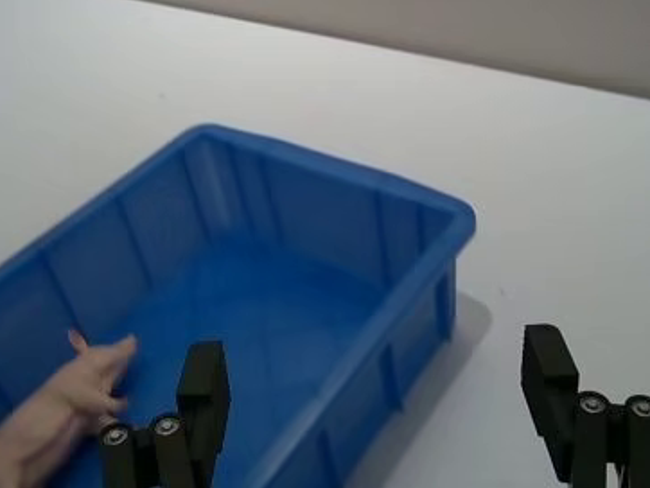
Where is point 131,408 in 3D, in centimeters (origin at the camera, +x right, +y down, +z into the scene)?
(-9.1, 7.7, 34.8)

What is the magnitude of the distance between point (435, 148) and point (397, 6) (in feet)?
0.526

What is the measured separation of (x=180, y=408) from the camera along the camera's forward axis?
16.5 centimetres

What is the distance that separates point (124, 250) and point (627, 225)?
0.913ft

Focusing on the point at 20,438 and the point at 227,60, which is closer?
the point at 20,438

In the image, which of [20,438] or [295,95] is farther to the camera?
[295,95]

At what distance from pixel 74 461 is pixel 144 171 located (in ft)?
0.471

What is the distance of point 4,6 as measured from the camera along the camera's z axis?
765mm

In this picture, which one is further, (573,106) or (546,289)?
(573,106)

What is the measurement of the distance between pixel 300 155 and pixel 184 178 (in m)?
0.074

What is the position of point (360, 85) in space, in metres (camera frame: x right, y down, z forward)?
(0.028, -0.126, 0.548)

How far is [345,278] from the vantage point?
39.2 centimetres

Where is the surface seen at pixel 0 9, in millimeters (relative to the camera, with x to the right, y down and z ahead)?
(-352, -255, 757)

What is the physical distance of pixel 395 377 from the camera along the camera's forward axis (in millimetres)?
309

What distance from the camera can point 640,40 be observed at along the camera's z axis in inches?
18.50

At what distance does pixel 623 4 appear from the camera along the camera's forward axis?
46.1 centimetres

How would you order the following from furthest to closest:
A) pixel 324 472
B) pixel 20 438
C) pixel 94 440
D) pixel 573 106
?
pixel 573 106, pixel 94 440, pixel 20 438, pixel 324 472

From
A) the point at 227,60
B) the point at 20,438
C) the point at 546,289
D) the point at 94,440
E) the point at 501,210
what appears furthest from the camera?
the point at 227,60

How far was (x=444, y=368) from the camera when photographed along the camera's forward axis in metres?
0.343

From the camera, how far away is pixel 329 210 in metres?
0.370

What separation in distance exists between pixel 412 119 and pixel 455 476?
0.274 meters

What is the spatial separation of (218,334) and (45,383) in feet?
0.279

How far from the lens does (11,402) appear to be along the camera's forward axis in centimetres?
34.9
